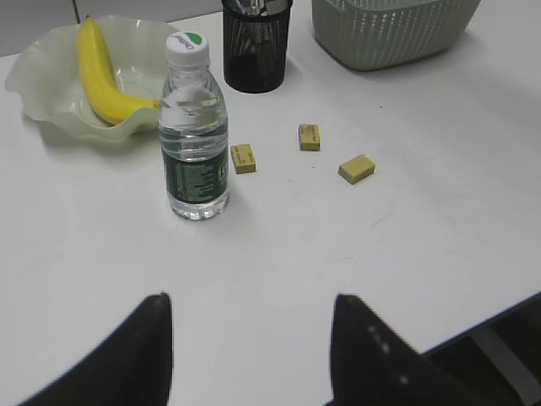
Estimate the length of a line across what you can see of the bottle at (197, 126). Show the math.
Real size ≈ 5.5 cm
Endpoints: (158, 126), (228, 126)
Apparent size = 228 - 158 = 70 px
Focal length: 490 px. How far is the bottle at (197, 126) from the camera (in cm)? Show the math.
Depth = focal length × real size / apparent size = 490 × 5.5 / 70 = 38.5 cm
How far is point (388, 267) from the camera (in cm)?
42.4
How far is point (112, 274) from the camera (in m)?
0.415
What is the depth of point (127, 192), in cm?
48.2
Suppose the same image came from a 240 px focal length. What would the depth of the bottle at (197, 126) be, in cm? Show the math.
Depth = focal length × real size / apparent size = 240 × 5.5 / 70 = 18.9 cm
